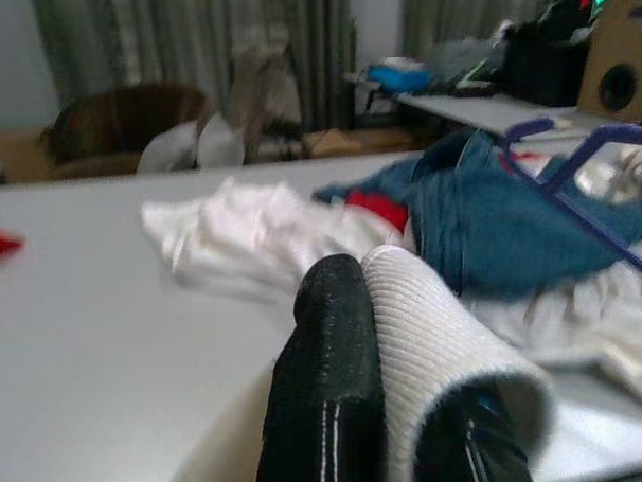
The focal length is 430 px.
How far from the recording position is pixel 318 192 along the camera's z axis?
0.651 meters

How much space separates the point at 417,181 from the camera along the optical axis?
528mm

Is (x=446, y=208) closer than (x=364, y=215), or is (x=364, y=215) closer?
(x=446, y=208)

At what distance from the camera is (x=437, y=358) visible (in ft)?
0.196

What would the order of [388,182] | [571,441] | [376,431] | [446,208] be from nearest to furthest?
[376,431] → [571,441] → [446,208] → [388,182]

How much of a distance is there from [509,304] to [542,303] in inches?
1.11

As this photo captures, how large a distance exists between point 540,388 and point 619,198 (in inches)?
24.25

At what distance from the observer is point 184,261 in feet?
1.547

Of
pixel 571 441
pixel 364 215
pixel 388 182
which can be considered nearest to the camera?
pixel 571 441

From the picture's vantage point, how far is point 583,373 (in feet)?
1.061

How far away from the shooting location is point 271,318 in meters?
0.399

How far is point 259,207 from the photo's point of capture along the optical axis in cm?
50.4

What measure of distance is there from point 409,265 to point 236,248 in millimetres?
375

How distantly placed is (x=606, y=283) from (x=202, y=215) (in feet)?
1.421

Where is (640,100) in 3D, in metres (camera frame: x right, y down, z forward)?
(0.753, -0.333, 0.992)

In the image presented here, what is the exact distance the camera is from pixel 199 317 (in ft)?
1.330

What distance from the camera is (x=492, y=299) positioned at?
34.1 cm

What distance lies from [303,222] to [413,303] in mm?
369

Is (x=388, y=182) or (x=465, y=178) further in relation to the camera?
(x=388, y=182)

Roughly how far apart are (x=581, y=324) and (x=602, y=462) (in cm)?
10.8

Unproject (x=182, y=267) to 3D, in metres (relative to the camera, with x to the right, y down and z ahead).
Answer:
(-0.149, 0.030, 0.471)

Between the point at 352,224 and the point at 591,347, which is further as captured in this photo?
the point at 352,224

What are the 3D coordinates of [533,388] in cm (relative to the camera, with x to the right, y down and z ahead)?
(3.2, 2.2, 6.4)
